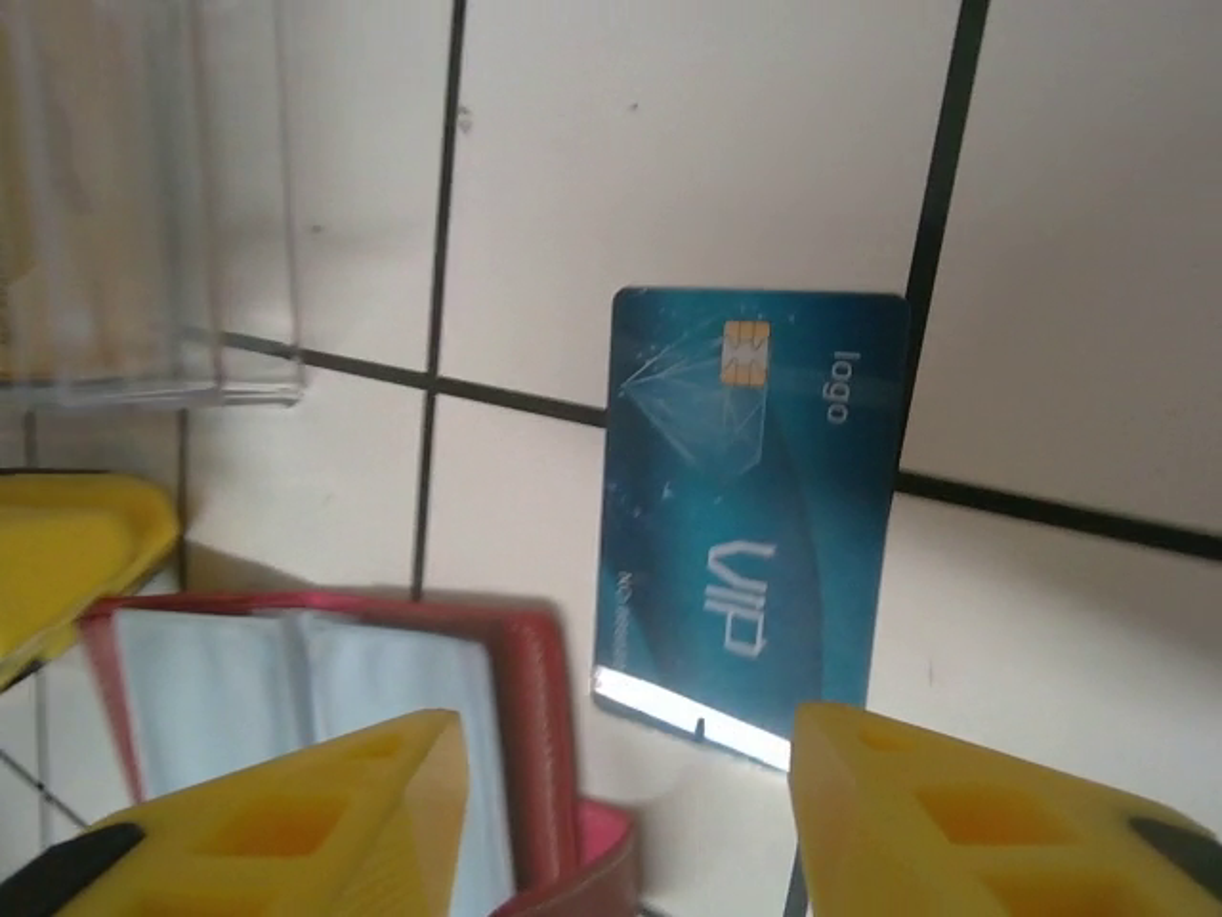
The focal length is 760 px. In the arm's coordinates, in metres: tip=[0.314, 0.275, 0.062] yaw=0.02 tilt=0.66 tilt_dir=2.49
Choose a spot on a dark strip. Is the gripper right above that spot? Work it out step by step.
Dark strip: pixel (422, 482)
Spot straight below the gripper: (770, 639)
Error right in the picture ≈ -0.083 m
Error up in the picture ≈ 0.026 m
Picture right, in the arm's axes = (cos(yaw), sin(yaw)) = (cos(0.02), sin(0.02)) = (1.000, 0.020)
Picture up, in the arm's axes = (-sin(yaw), cos(yaw)) = (-0.020, 1.000)
Move = error right * picture right + error up * picture up = -0.083 * (1.000, 0.020) + 0.026 * (-0.020, 1.000) = (-0.084, 0.024) m
New position = tip + move = (0.314, 0.275) + (-0.084, 0.024) = (0.230, 0.299) m
Distance to move = sqrt((-0.084)^2 + 0.024^2) = 0.087 m
Lined up (within 0.02 m)? 0.087 >= 0.02, so no
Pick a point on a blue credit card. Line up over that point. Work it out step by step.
Blue credit card: pixel (757, 402)
Spot straight below the gripper: (770, 639)
Error right in the picture ≈ -0.001 m
Error up in the picture ≈ 0.042 m
Picture right, in the arm's axes = (cos(yaw), sin(yaw)) = (cos(0.02), sin(0.02)) = (1.000, 0.020)
Picture up, in the arm's axes = (-sin(yaw), cos(yaw)) = (-0.020, 1.000)
Move = error right * picture right + error up * picture up = -0.001 * (1.000, 0.020) + 0.042 * (-0.020, 1.000) = (-0.002, 0.042) m
New position = tip + move = (0.314, 0.275) + (-0.002, 0.042) = (0.312, 0.317) m
Distance to move = sqrt((-0.002)^2 + 0.042^2) = 0.042 m
Already lined up (within 0.02 m)? 0.042 >= 0.02, so no
